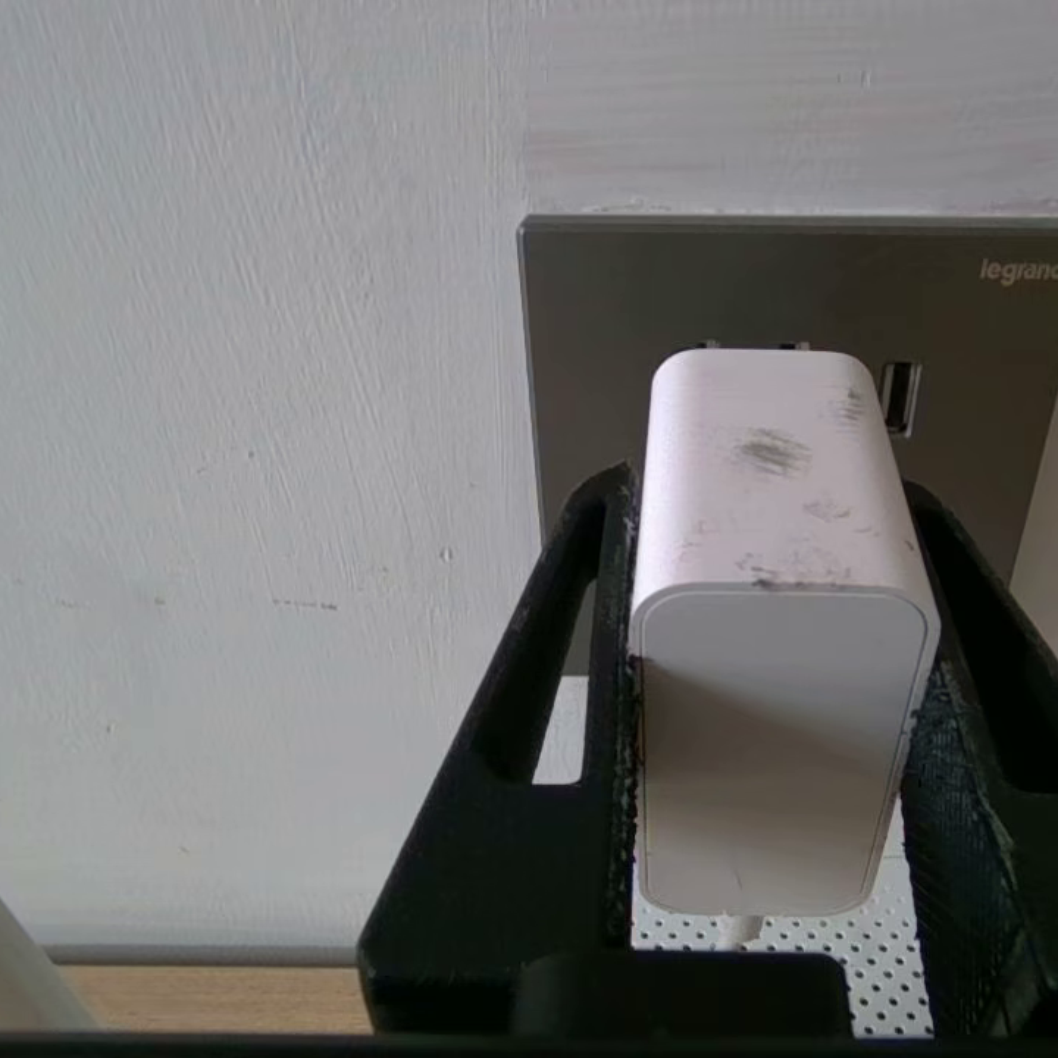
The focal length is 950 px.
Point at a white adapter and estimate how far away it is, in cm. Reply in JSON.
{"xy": [775, 617], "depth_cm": 8.7}
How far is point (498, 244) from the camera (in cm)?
14.6
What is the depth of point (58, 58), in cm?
13.0
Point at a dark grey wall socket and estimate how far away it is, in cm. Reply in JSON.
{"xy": [642, 307], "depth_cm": 14.4}
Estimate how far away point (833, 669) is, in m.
0.091
